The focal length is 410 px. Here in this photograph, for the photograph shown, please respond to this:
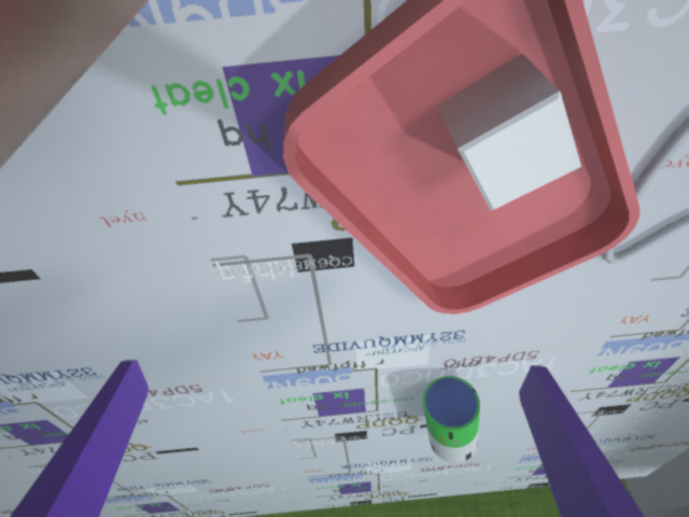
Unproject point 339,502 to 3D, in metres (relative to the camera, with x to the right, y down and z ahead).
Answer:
(-0.005, 0.268, 0.451)

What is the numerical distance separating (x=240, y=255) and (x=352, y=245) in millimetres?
45

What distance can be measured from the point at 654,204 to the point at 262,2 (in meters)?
0.160

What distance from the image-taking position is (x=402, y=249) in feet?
0.543

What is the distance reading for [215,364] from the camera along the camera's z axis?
22.5 centimetres

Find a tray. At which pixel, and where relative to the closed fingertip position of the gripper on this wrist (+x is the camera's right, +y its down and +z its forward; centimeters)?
(419, 170), offset (2.7, -5.8, 3.8)

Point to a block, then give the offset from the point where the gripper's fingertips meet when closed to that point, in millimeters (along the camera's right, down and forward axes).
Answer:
[511,131], offset (43, -60, 0)

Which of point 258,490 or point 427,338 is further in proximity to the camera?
point 258,490

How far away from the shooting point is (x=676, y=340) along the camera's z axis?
243 mm

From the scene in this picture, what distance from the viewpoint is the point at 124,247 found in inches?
6.22

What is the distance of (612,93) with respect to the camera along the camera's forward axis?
127 millimetres

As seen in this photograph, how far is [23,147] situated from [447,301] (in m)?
0.162

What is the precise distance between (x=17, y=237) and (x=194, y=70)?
0.098 meters

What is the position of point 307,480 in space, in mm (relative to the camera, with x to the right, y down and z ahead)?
(-35, 209, 387)

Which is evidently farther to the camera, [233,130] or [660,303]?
[660,303]

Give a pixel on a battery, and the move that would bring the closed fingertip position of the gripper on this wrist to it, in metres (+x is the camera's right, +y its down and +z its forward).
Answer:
(452, 418), offset (0.064, 0.063, 0.135)

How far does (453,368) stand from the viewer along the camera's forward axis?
0.248 m

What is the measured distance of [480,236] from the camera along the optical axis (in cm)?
16.3

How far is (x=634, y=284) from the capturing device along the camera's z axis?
199mm
